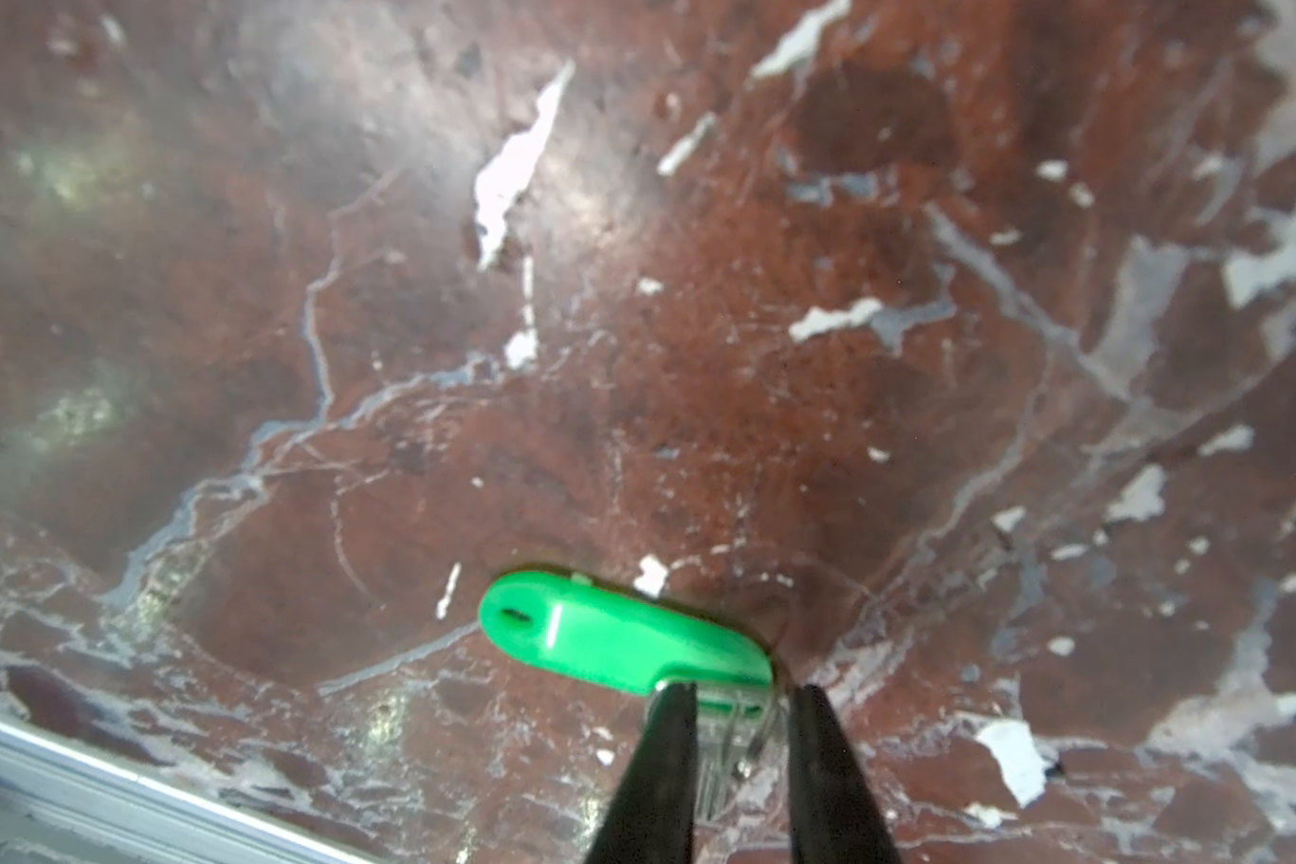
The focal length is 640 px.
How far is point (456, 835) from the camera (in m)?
0.158
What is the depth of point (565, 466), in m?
0.088
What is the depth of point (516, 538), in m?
0.097
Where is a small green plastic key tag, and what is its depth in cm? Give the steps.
Position in the image: (603, 636)
Opposite edges: (482, 599), (771, 683)
Size in pixels = √((771 − 482)² + (683 − 599)²) = 301 px
Physical size ≈ 4.8 cm
Distance = focal length × physical size ÷ size in pixels = 640 × 4.8 ÷ 301 = 10.2 cm
